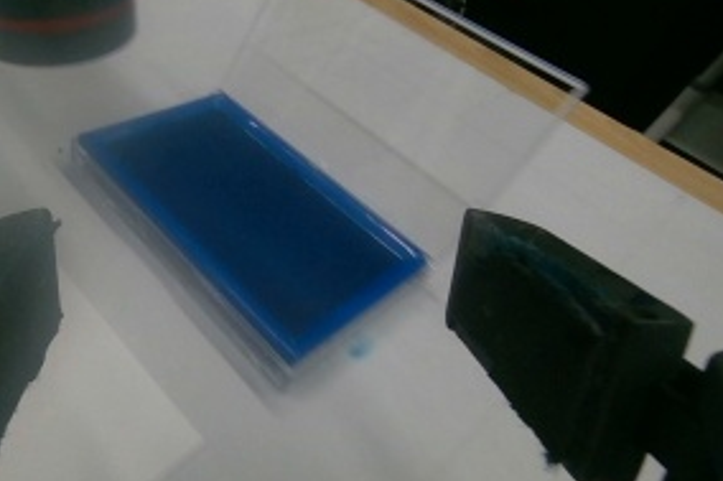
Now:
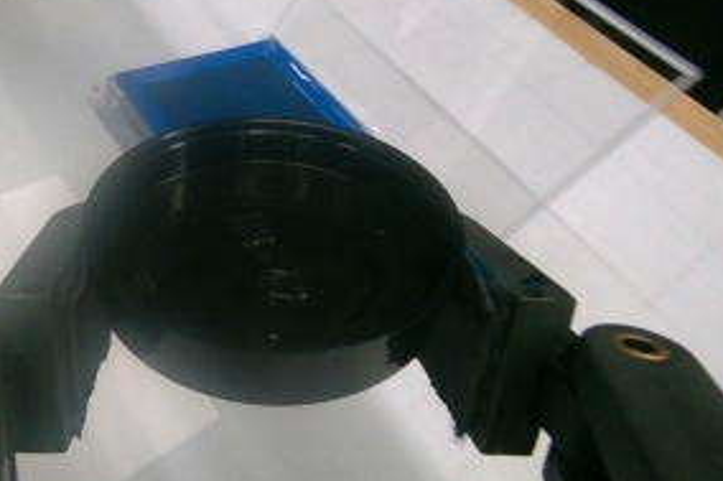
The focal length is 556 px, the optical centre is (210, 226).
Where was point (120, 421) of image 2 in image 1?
[108, 455]
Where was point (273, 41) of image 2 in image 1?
[222, 95]
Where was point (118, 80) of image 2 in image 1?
[80, 140]
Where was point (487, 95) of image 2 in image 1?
[423, 127]
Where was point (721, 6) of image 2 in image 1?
[628, 37]
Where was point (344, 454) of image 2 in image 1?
[326, 464]
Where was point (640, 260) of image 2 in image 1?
hidden
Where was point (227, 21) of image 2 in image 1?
[179, 81]
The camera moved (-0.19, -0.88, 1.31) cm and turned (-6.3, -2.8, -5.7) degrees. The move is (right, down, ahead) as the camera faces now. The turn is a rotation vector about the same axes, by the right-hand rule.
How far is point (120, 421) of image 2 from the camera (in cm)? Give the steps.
Same point in image 1: (108, 455)
Lens distortion: small
Corrected for the turn = (108, 455) rotated by (6.3, 2.8, 5.7) degrees = (121, 376)
Shift in y = 376 - 421 = -45 px
Pixels from centre = 376 - 226 = 150 px
Depth = (focal length * move down - pixels from centre * move ahead) / shift = (556 * (-0.88) - 150 * 1.31) / (-45) = (-489.28 - 196.5) / (-45) = -685.78 / (-45) = 15.2 cm
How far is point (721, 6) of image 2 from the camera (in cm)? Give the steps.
Same point in image 1: (628, 37)
Lens distortion: small
Corrected for the turn = (628, 37) rotated by (6.3, 2.8, 5.7) degrees = (713, 5)
Shift in x = 713 - 721 = -8 px, too small to triangulate
Depth by eye: about 122.5 cm
